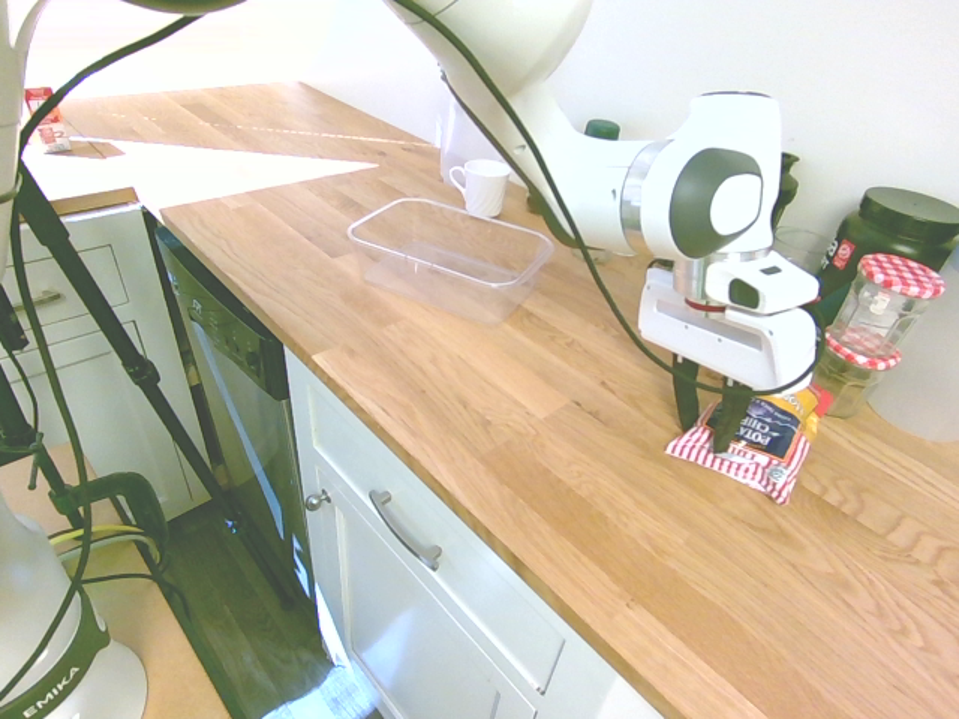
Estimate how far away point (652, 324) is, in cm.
65.0
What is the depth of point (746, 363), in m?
0.538
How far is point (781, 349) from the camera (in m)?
0.495
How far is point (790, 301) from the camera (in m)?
0.489
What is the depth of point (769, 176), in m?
0.491
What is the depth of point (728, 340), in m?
0.553
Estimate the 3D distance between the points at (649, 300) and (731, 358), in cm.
12.3
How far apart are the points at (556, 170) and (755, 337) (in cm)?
23.5
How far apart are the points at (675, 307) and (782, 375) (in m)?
0.142
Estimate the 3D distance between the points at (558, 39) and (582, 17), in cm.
1.9
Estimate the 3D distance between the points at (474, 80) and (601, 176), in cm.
16.9
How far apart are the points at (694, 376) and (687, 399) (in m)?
0.027
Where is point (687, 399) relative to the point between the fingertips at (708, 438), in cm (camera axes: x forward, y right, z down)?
0.7, -2.1, -4.2
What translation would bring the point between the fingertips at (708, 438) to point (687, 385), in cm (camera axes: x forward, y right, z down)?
0.0, -2.3, -5.7
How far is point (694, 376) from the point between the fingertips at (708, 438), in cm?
6.9
